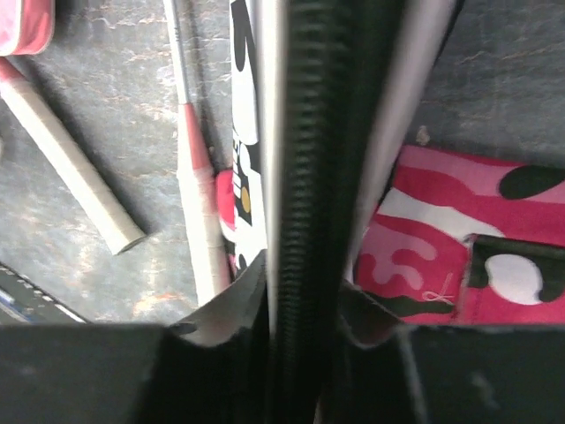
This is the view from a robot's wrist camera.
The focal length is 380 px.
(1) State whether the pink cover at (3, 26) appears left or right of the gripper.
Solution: left
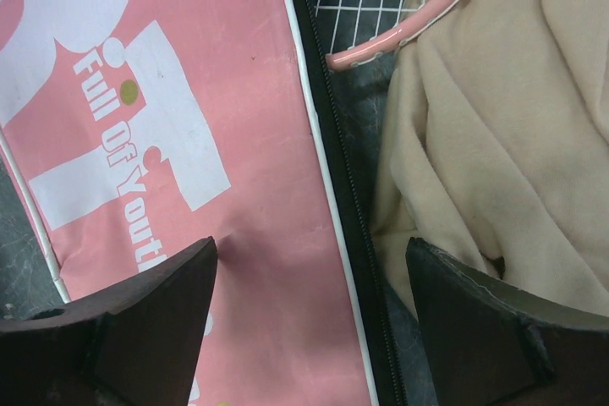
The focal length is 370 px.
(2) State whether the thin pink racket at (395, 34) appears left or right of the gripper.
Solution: right
